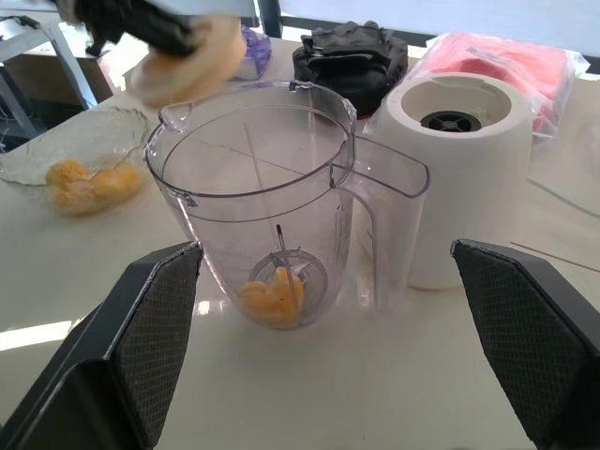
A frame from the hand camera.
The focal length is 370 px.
Input: is point (538, 99) behind point (200, 204) depth-wise
Yes or no?
Output: Yes
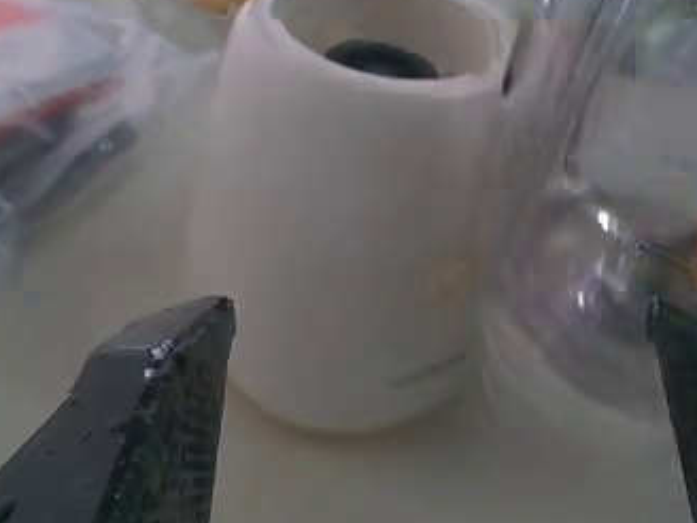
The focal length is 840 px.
Input: is point (262, 411) behind point (9, 45) depth-wise
Yes or no?
Output: No
